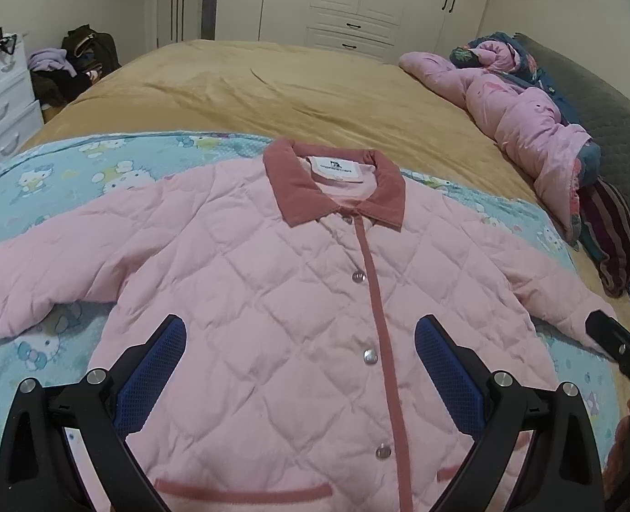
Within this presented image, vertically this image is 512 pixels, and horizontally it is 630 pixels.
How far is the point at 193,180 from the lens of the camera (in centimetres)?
36.6

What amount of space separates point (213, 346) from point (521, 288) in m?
0.427

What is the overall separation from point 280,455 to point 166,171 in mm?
439

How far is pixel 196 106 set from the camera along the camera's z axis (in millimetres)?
568

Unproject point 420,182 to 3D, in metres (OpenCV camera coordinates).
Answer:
(0.213, -0.145, 0.520)

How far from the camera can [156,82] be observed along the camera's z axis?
0.662m

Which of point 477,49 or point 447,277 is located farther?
point 477,49

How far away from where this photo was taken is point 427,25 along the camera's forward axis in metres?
1.737

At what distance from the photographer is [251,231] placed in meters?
0.342

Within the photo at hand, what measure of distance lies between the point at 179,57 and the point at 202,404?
129.0cm

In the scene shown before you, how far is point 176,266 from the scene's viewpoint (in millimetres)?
284

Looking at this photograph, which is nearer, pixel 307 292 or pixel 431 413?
pixel 431 413

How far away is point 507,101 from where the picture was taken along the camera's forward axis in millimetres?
728

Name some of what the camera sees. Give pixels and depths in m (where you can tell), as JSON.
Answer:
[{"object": "pink quilted jacket", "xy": [280, 298], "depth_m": 0.295}, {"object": "blue cartoon-print sheet", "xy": [48, 179]}, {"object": "dusty-red collar", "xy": [298, 193], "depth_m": 0.382}, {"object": "tan bedspread", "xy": [299, 84], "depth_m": 0.780}]

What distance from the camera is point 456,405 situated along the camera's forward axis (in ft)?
0.242

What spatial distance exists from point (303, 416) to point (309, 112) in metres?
0.640

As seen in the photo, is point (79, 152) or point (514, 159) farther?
point (514, 159)

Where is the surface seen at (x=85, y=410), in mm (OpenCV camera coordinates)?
(-57, 41, 45)
